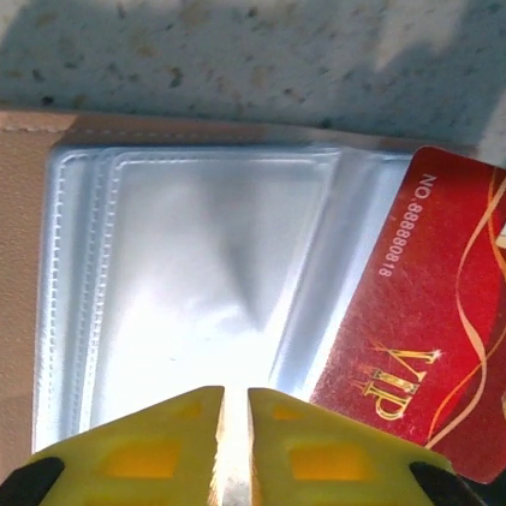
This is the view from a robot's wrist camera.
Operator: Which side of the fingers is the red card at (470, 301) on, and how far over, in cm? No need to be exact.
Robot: It comes to 6 cm right.
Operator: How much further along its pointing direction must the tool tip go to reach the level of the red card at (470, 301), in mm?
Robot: 26 mm ahead.
